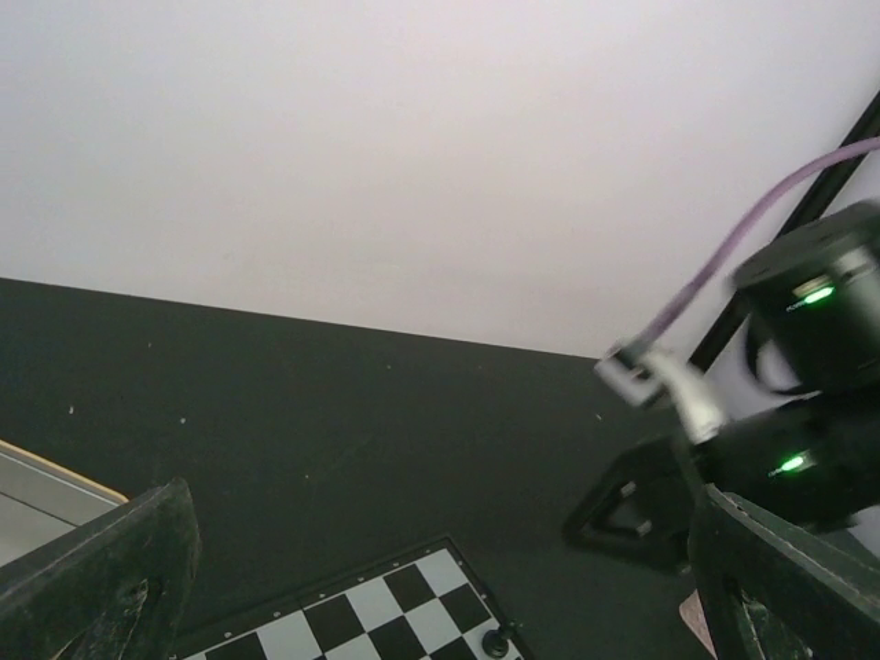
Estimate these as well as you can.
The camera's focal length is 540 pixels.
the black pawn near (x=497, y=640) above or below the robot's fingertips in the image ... Below
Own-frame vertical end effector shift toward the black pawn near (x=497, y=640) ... Down
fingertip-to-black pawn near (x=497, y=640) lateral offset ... 36 mm right
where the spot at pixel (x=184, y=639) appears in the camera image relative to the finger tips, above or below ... Below
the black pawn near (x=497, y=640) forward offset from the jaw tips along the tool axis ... 178 mm
